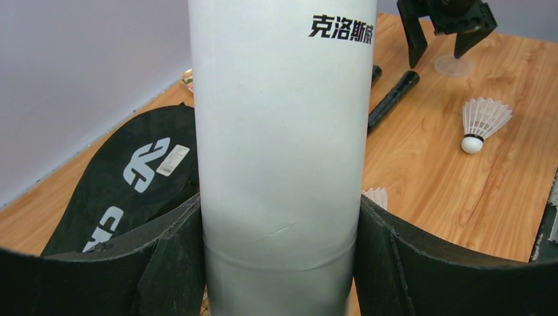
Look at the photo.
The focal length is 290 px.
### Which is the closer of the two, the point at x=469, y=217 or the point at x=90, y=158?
The point at x=469, y=217 is nearer the lens.

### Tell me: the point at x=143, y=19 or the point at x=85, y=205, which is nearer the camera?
The point at x=85, y=205, by the look of it.

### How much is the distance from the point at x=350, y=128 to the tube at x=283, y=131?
The distance is about 0.02 metres.

